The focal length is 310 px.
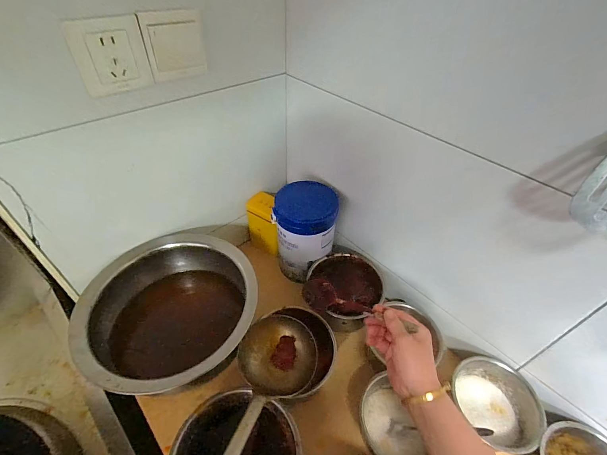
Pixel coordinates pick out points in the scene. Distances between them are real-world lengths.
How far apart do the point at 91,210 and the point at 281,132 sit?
39.8cm

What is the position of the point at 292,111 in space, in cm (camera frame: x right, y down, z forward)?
(-2.3, -25.0, 66.0)

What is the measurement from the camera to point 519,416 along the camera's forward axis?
1.676 feet

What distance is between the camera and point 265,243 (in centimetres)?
74.9

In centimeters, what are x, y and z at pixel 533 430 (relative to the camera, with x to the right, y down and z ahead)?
(36.1, 32.0, 48.2)

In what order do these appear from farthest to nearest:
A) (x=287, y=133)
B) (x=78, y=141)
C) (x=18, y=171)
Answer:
(x=287, y=133) > (x=78, y=141) > (x=18, y=171)

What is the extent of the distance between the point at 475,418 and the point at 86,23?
80.5 centimetres

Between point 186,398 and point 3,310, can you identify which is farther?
point 3,310

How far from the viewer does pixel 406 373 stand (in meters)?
0.385

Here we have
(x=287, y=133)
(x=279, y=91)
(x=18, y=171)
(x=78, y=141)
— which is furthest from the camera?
(x=287, y=133)

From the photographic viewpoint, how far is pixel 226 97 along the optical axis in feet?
1.961

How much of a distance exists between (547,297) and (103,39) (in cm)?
69.6

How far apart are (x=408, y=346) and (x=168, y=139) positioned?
53.5 cm

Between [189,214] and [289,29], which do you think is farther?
[189,214]

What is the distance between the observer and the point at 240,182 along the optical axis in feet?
2.285

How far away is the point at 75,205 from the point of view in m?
0.504

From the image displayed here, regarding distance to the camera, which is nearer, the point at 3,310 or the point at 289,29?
the point at 289,29

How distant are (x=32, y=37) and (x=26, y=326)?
618mm

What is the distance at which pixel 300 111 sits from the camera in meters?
0.661

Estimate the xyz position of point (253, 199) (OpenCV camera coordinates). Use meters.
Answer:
(-0.118, -0.067, 0.723)

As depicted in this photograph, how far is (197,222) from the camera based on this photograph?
67.3 cm

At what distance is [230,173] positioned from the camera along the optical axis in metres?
0.676

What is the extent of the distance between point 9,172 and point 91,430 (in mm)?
473
